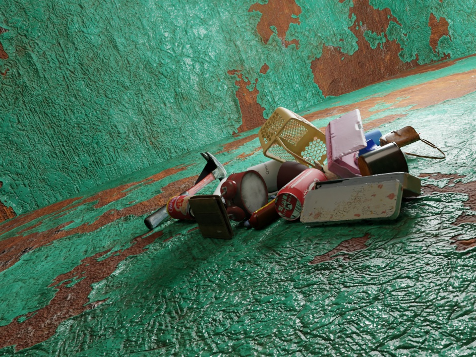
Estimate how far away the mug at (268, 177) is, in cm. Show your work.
Edge pixels: (251, 166), (275, 193)
Physical span across the line of sight ≈ 9.6 cm
Apparent span = √((275 - 251)² + (193 - 166)²) = 36 px
Focal length ≈ 450 px
Distance = focal length × physical span / apparent span = 450 × 9.6 / 36 = 120.0 cm
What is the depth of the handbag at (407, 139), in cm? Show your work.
Edge pixels: (381, 136), (445, 158)
Physical span across the line of sight ≈ 16.2 cm
Apparent span = √((445 - 381)² + (158 - 136)²) = 68 px
Distance = focal length × physical span / apparent span = 450 × 16.2 / 68 = 107.2 cm
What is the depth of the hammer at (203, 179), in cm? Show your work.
Edge pixels: (144, 219), (221, 164)
Physical span across the line of sight ≈ 29.0 cm
Apparent span = √((221 - 144)² + (219 - 164)²) = 95 px
Distance = focal length × physical span / apparent span = 450 × 29.0 / 95 = 137.4 cm
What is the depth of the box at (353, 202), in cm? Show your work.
Edge pixels: (304, 201), (420, 193)
Physical span across the line of sight ≈ 22.3 cm
Apparent span = √((420 - 304)² + (201 - 193)²) = 116 px
Distance = focal length × physical span / apparent span = 450 × 22.3 / 116 = 86.5 cm
